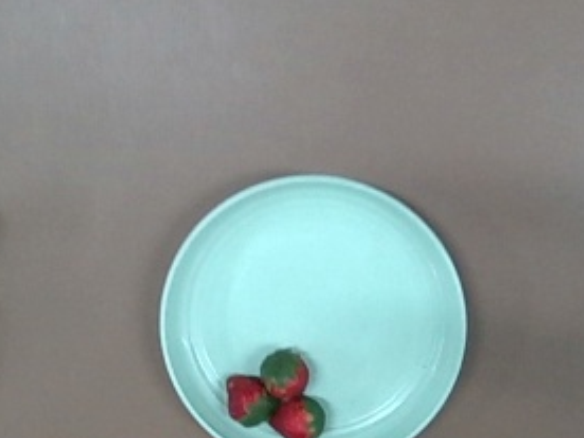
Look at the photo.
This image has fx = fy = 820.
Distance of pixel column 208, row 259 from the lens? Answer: 0.542 metres
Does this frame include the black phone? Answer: No
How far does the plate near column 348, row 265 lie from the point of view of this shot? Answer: 0.545 metres
